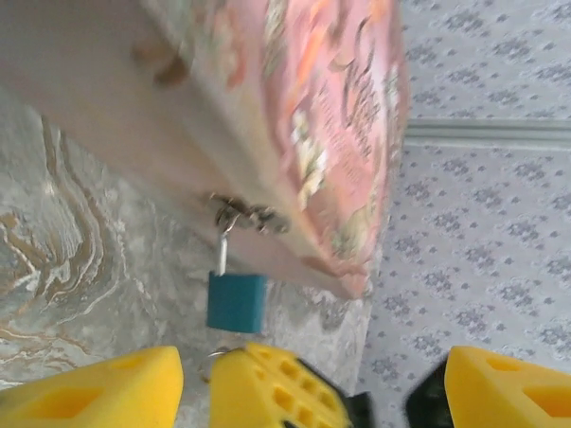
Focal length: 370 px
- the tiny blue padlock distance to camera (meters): 0.15
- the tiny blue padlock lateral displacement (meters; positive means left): 0.03
